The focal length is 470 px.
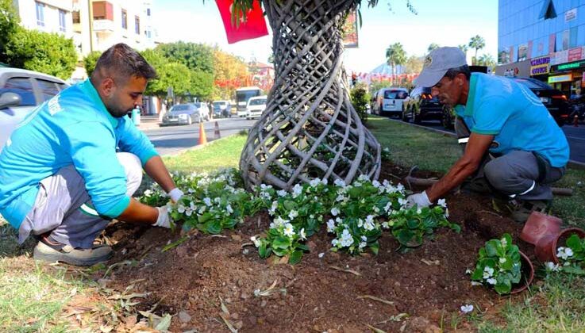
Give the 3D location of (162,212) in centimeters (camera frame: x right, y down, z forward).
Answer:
(-82, 29, 296)

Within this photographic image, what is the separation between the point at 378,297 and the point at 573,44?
46.7 m

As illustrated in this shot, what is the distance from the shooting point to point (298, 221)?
8.33ft

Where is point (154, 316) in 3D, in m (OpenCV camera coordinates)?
(-0.62, 0.68, 2.13)

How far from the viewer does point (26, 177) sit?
272 cm

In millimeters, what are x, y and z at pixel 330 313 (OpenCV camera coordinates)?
(168, 651, 2088)

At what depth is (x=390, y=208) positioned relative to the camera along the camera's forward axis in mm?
2615

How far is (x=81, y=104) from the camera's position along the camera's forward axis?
8.82 ft

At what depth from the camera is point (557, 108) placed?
13445 millimetres

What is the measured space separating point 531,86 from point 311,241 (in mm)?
12910

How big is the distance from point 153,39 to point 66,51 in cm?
3915

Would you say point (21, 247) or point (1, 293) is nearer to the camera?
point (1, 293)

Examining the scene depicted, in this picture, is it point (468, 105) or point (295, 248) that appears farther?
point (468, 105)

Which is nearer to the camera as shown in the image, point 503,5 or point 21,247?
point 21,247

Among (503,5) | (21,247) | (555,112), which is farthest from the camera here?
(503,5)

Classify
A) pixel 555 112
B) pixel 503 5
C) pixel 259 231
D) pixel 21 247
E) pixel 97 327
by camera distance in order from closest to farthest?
pixel 97 327 < pixel 259 231 < pixel 21 247 < pixel 555 112 < pixel 503 5

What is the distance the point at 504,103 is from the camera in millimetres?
2824

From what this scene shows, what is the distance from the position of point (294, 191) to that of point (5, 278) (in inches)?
63.4

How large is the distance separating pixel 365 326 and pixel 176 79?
151 ft

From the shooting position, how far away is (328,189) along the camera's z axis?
2.75m

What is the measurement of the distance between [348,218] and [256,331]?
30.2 inches

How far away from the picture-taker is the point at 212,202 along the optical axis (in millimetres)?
2820

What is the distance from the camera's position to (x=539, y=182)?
326 cm
